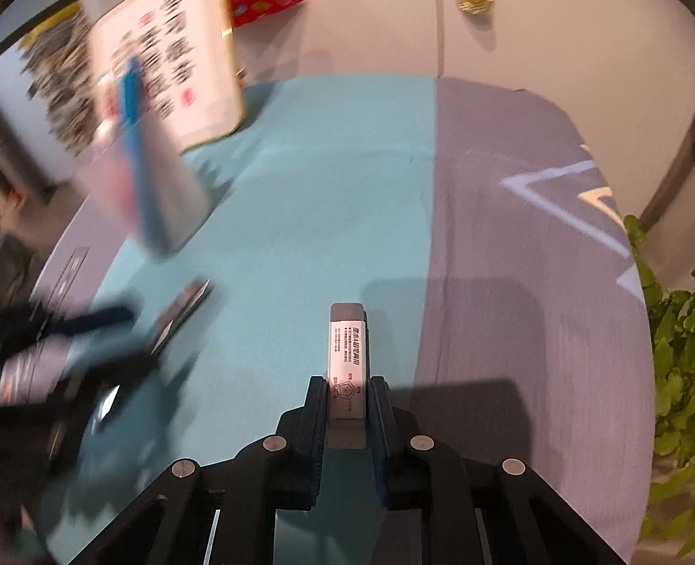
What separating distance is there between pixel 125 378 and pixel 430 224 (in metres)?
0.180

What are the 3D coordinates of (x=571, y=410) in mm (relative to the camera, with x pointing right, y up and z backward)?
(107, -58, -104)

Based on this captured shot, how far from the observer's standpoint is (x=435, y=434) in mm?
112

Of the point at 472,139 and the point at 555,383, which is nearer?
the point at 555,383

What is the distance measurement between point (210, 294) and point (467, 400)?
0.500 ft

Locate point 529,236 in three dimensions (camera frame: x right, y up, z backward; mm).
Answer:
(110, 30, -159)

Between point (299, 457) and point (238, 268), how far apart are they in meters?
0.130

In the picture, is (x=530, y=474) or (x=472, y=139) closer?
(x=530, y=474)

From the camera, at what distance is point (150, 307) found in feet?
0.562

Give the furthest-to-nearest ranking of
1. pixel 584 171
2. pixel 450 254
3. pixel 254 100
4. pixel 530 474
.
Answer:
pixel 254 100 → pixel 584 171 → pixel 450 254 → pixel 530 474

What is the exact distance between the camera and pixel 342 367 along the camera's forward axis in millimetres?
123

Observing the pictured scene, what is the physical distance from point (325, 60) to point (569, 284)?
1.891 ft

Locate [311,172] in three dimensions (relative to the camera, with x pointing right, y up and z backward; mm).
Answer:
(-26, 82, -214)

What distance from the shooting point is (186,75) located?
0.750 ft

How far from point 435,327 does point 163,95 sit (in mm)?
348

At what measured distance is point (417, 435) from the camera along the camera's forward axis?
0.261 ft

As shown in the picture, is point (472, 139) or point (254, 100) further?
point (254, 100)

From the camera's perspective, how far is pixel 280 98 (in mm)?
308

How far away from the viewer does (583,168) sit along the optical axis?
7.30 inches

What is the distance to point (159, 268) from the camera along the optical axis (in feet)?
0.623

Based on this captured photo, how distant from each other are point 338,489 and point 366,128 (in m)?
0.258

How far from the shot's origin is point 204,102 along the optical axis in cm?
24.8

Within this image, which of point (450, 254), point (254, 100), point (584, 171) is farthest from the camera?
point (254, 100)
